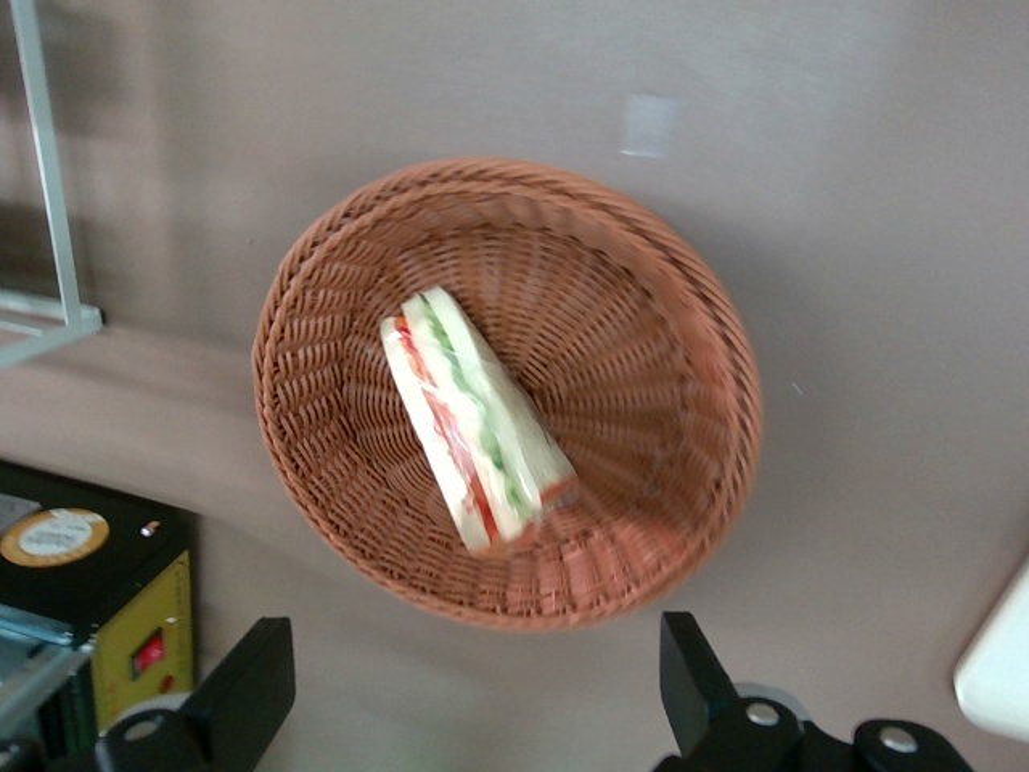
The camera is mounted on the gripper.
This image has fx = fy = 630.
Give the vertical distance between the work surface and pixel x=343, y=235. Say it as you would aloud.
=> two inches
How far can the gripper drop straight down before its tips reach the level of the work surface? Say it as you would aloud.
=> ten inches
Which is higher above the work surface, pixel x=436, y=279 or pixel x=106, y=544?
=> pixel x=106, y=544
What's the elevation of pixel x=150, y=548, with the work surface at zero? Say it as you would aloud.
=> two inches
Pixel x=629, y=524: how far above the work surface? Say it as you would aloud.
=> one inch
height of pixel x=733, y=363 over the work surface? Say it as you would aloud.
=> two inches
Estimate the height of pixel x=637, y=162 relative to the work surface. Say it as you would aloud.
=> zero inches
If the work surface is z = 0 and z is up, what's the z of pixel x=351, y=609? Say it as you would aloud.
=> zero inches
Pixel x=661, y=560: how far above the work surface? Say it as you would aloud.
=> two inches
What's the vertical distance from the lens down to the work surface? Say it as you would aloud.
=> fifteen inches
